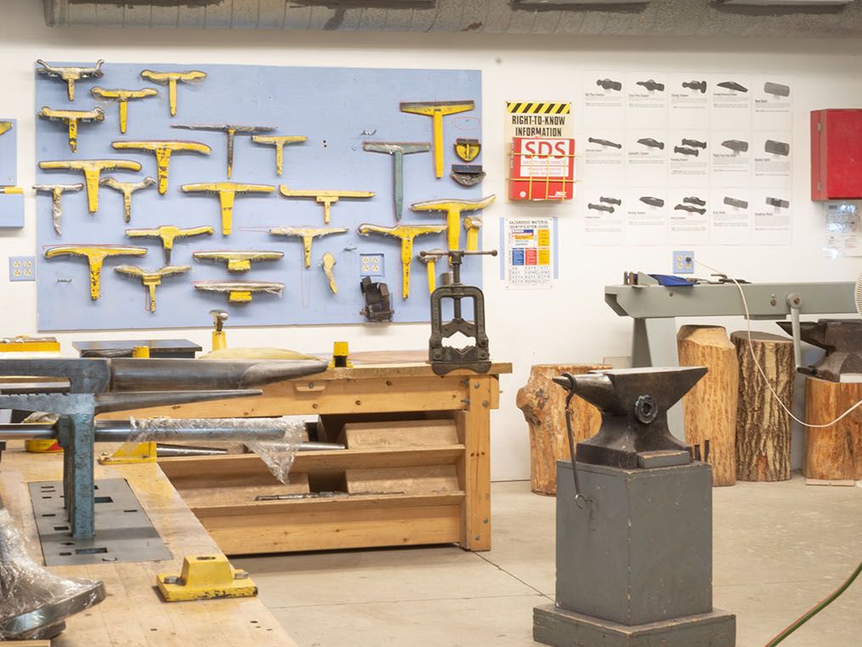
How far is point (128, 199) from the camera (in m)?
7.188
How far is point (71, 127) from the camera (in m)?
7.121
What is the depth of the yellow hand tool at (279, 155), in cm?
739.1
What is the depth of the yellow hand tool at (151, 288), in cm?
719.5
